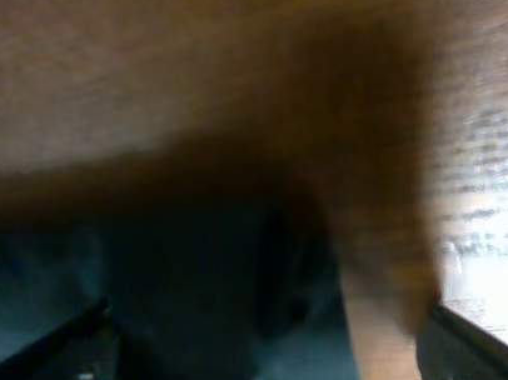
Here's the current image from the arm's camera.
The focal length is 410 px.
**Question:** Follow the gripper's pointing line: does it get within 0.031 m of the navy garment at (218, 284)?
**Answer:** yes

